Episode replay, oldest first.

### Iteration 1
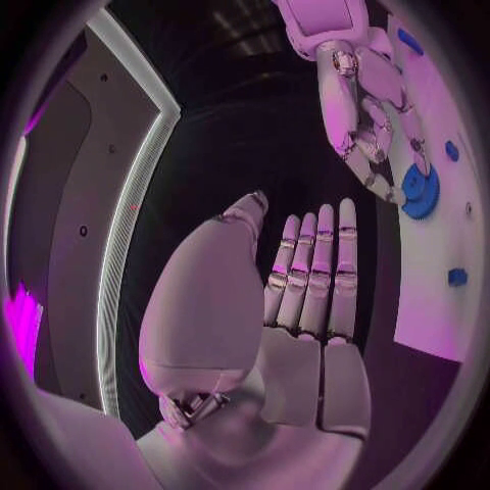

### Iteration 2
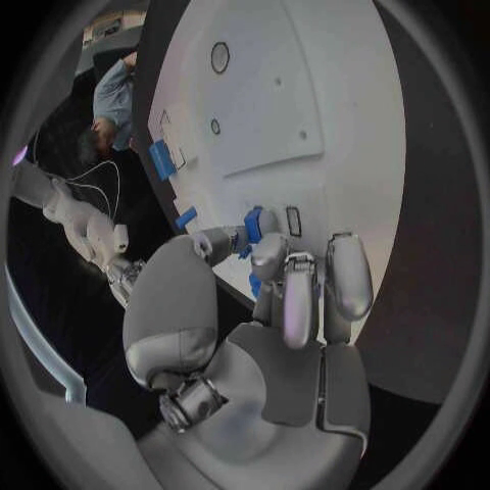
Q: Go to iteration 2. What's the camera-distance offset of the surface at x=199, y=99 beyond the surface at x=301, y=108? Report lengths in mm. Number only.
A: 42
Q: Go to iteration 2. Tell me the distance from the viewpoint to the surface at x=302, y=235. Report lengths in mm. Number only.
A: 111
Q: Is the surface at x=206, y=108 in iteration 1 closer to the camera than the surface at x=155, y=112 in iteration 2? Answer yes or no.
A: No
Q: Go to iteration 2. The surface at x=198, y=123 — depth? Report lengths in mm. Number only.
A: 123
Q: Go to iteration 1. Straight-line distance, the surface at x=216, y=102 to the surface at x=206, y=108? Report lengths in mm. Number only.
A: 106
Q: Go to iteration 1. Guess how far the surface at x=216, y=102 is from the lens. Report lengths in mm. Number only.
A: 1079
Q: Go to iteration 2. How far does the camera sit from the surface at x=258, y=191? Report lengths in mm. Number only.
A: 123
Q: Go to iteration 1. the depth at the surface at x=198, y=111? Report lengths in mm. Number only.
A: 1153
